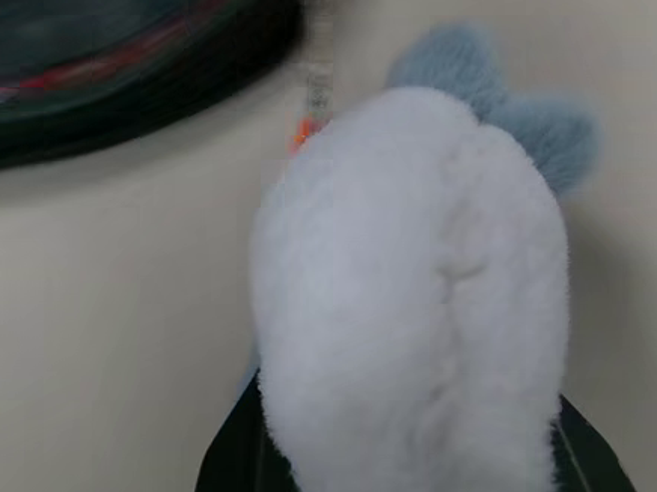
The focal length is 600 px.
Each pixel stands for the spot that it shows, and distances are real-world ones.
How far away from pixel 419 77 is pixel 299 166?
0.107 feet

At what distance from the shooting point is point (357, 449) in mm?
56

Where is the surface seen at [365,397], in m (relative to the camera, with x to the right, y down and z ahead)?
(0.004, 0.015, 0.056)

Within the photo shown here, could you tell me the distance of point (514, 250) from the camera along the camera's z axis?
64mm

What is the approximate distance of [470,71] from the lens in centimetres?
9.0

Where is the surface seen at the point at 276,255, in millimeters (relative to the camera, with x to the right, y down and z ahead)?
(-6, 1, 65)

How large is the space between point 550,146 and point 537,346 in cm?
3.9

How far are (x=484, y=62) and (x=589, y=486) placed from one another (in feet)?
0.200

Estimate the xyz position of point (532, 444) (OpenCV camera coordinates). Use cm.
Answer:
(2.1, 2.0, 6.0)

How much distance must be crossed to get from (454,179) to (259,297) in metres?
0.025

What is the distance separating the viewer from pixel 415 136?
6.8 centimetres

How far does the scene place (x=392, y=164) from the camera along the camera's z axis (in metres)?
0.065

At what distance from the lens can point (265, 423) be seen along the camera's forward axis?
2.57 inches

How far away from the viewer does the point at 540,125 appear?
3.50 inches

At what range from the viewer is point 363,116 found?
0.238 feet

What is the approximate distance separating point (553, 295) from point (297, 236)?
0.029 meters

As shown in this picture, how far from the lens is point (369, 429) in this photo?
0.057 metres
